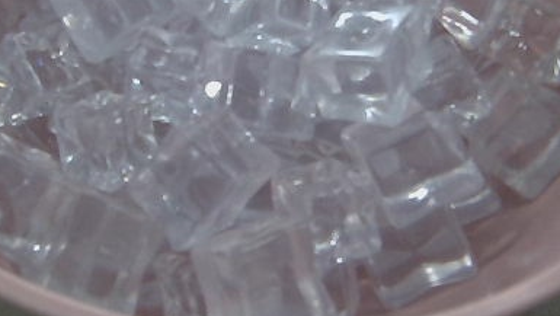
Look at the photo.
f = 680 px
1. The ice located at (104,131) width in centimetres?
2.3 centimeters
